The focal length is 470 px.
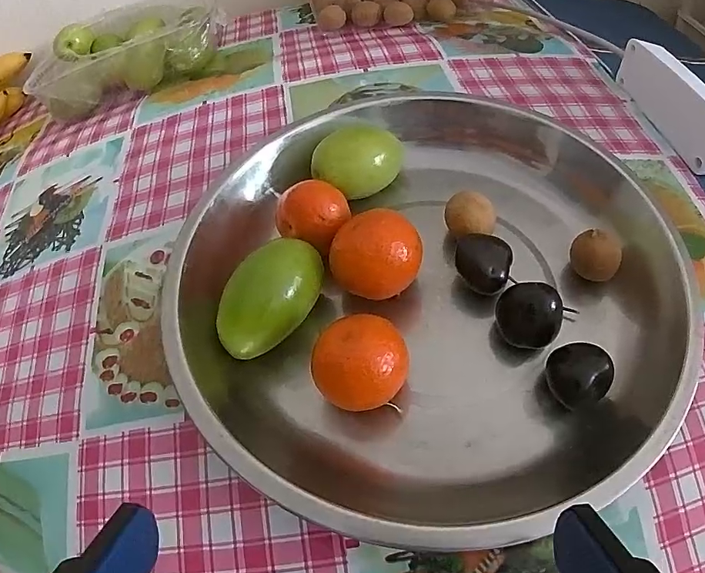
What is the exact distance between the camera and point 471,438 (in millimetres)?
176

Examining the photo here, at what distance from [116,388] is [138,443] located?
0.03 meters

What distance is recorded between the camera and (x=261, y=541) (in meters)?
0.16

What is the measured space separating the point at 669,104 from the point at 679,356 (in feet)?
0.72

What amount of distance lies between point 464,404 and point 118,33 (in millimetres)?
496

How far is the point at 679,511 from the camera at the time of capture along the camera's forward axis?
143 millimetres

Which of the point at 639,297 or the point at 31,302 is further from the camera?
the point at 31,302

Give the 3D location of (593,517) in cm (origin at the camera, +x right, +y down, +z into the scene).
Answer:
(5.3, 4.8, 8.4)

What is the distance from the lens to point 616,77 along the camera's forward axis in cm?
32.5

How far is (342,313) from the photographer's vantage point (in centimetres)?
21.6

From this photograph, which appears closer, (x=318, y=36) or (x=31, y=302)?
(x=31, y=302)

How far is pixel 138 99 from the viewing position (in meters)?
0.37

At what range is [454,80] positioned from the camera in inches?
12.67

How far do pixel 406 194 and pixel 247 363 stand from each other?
0.413 feet

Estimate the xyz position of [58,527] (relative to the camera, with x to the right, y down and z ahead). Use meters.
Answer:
(-0.140, 0.106, 0.168)

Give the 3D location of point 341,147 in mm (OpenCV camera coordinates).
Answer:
(-6, -72, 235)

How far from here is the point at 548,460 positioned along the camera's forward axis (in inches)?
6.47

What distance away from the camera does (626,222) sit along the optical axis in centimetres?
20.9

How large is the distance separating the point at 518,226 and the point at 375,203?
0.08m

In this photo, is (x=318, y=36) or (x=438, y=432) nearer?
(x=438, y=432)

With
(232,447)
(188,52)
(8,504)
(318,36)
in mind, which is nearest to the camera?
(232,447)

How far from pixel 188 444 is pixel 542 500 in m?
0.14

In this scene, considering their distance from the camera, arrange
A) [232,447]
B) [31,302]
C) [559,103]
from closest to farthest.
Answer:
[232,447] < [31,302] < [559,103]
